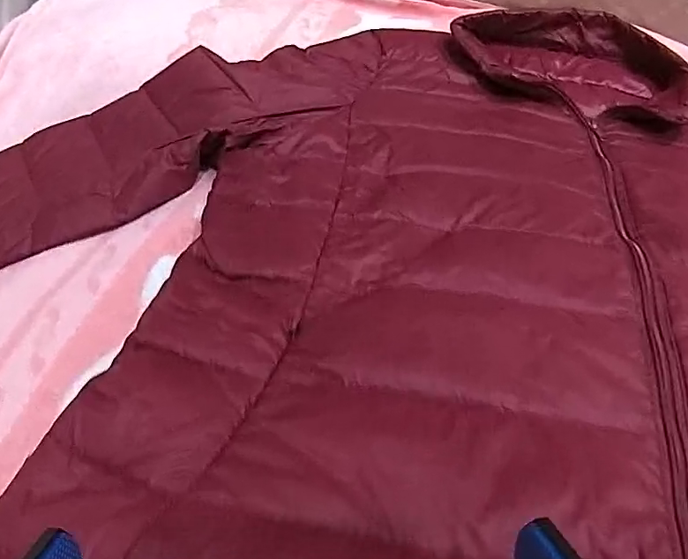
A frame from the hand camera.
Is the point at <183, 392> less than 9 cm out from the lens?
No.
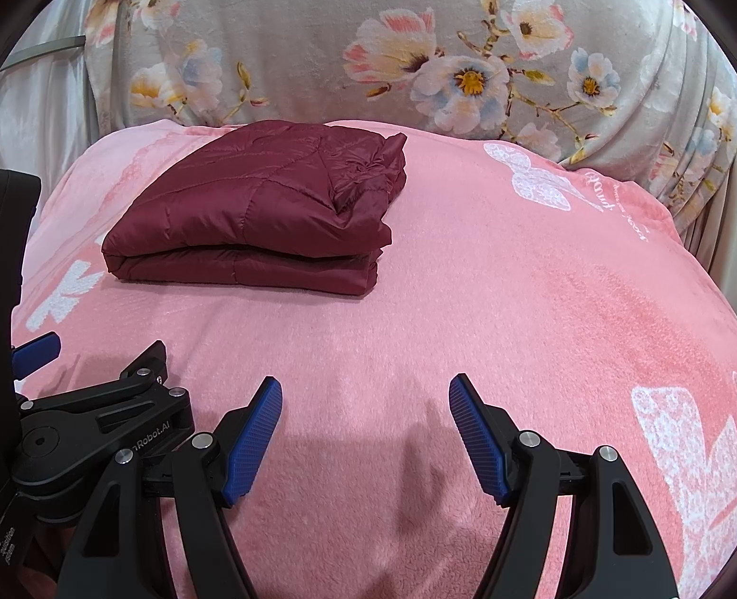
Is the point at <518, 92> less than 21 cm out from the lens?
No.
